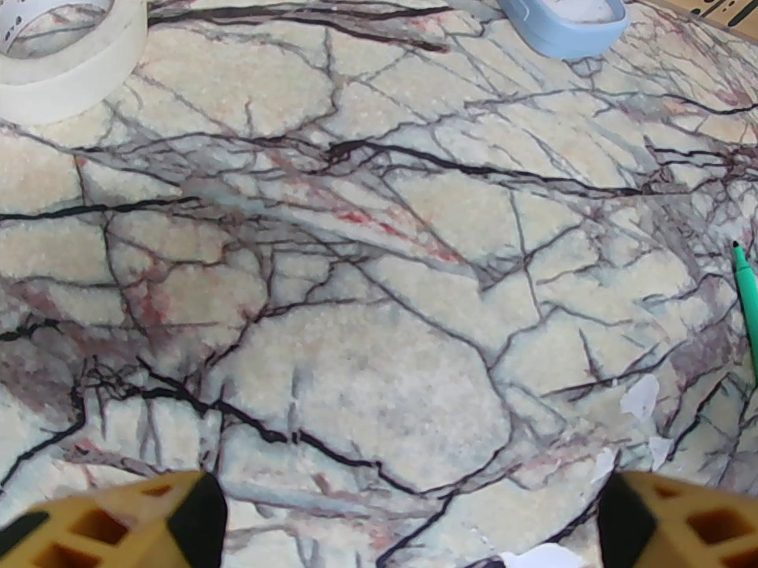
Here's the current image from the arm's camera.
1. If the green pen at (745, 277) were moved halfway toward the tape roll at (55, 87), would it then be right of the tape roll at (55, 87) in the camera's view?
Yes
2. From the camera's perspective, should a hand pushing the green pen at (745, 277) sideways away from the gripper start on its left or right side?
Left
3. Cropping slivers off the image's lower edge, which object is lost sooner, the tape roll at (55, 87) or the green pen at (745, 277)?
The green pen
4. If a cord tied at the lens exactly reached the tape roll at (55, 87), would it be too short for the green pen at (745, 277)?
Yes
